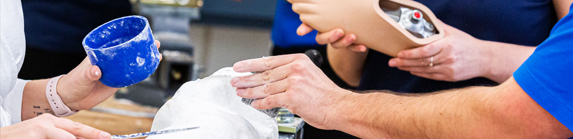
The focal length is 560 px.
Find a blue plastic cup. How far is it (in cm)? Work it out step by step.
Position in the image: (122, 50)
Opposite edges: (84, 39), (158, 61)
Span in pixels = √((158 − 84)² + (61 − 39)²) = 77 px
True span ≈ 11.8 cm
Distance from the camera = focal length × true span / span in pixels = 560 × 11.8 / 77 = 85.8 cm
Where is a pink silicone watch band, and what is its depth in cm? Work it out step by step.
Position in the image: (56, 99)
Opposite edges: (49, 80), (64, 116)
Span in pixels = √((64 − 49)² + (116 − 80)²) = 39 px
True span ≈ 6.9 cm
Distance from the camera = focal length × true span / span in pixels = 560 × 6.9 / 39 = 99.1 cm
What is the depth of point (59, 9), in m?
1.45
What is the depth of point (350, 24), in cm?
110.1
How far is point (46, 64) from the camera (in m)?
1.48
